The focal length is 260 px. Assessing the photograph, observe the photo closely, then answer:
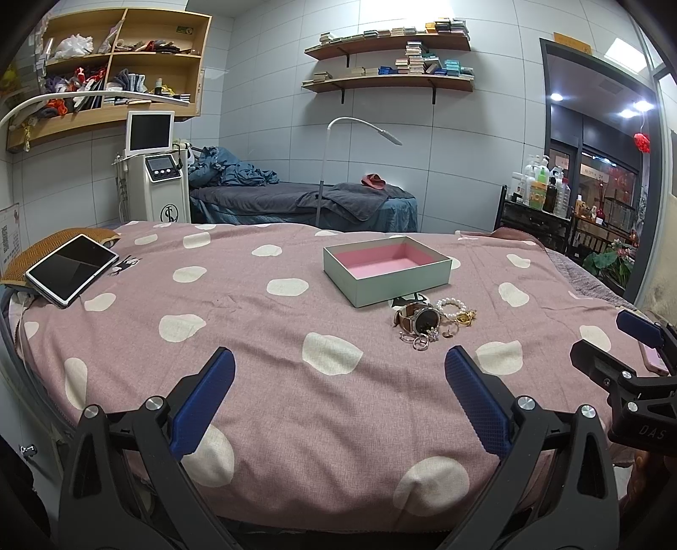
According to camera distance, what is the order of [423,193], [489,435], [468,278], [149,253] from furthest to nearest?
[423,193], [149,253], [468,278], [489,435]

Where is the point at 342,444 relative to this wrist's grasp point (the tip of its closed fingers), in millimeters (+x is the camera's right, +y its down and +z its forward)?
(4, 109, 54)

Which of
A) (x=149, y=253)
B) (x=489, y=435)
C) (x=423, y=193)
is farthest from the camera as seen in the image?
(x=423, y=193)

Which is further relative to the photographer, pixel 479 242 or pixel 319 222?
pixel 319 222

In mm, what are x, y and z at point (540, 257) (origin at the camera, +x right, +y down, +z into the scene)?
(549, -42, 549)

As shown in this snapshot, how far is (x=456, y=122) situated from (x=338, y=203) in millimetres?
982

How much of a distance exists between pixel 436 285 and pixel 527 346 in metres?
0.216

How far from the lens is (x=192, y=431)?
6.3 cm

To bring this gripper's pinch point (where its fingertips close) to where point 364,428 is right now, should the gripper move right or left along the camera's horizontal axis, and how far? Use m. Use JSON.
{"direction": "right", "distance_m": 0.023}

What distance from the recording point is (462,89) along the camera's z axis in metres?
1.170

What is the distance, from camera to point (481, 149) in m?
1.275

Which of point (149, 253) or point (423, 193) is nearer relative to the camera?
point (149, 253)

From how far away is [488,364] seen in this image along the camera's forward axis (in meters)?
0.247

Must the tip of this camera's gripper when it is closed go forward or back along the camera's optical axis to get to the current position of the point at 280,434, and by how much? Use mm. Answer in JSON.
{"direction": "forward", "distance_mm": 60}

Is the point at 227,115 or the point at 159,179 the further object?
the point at 227,115

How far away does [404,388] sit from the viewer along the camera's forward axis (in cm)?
23.1

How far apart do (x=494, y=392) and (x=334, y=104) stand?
6.859 feet

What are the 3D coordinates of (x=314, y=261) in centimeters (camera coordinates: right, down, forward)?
(-5.0, -2.4, 54.5)

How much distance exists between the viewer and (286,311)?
0.362 metres

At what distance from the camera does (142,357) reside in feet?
0.757

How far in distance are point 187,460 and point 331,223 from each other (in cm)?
108.3

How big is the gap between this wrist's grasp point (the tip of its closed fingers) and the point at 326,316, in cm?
23.4

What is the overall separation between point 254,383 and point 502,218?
111.9 cm

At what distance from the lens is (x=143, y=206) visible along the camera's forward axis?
110.9cm

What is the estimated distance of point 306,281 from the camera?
450 millimetres

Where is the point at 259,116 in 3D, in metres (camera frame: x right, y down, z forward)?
(-0.757, -1.507, 2.105)

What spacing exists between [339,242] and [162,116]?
1.535 metres
